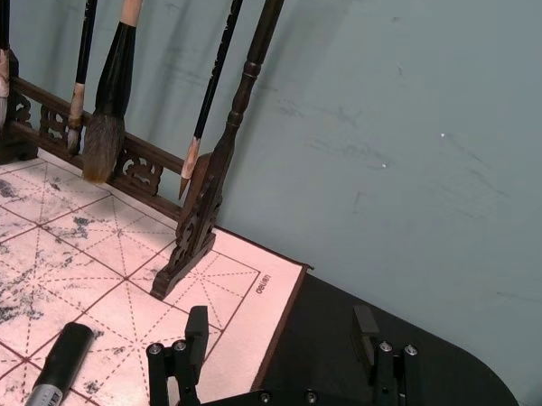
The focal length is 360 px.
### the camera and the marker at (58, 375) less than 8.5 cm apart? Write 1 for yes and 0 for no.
0

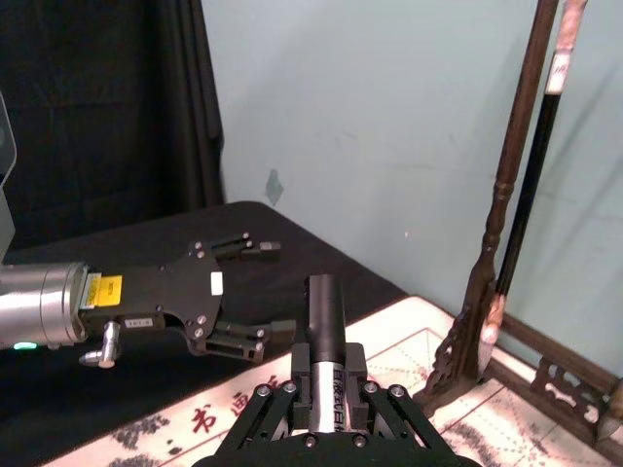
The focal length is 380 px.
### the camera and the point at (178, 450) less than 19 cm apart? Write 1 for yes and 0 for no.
0

